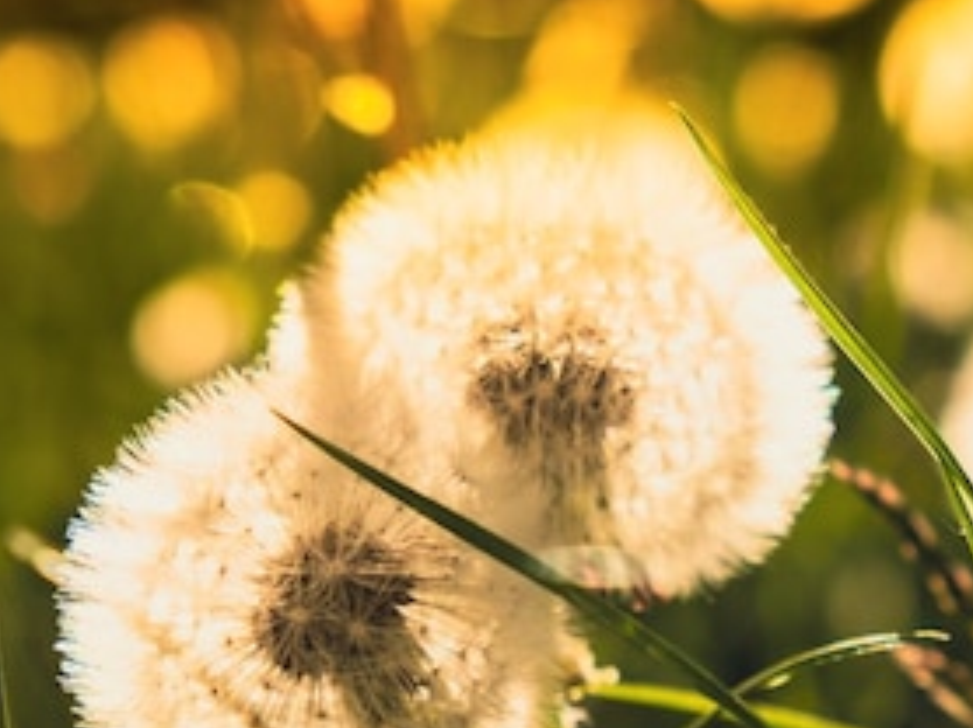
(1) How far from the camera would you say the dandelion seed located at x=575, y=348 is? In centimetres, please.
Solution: 32.6 cm
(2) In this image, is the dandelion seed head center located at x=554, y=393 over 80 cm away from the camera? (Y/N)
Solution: N
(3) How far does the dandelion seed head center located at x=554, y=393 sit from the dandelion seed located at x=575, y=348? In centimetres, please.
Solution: 0.5 cm
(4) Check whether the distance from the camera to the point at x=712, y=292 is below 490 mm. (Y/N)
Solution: Y
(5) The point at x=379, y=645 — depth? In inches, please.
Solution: 12.4 in
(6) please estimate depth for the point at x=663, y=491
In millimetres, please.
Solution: 331 mm
